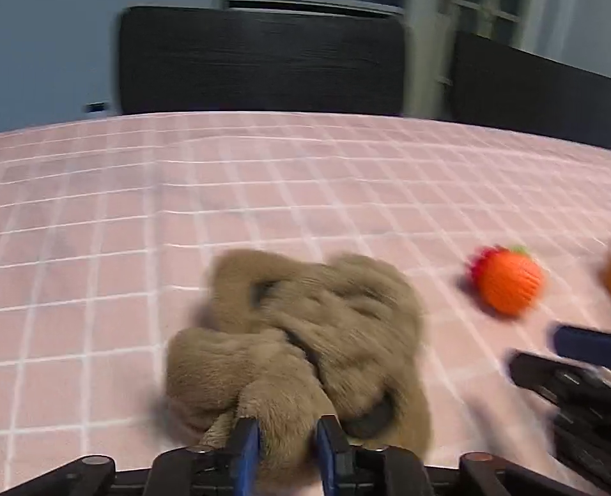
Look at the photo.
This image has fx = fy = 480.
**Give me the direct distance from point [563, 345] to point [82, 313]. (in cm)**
27.3 cm

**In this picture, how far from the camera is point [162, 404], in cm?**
21.7 cm

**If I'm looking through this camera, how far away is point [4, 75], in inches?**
59.3 in

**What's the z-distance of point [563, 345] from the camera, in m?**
0.224 m

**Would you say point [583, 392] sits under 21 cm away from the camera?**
Yep

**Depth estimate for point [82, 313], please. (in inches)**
10.3 in

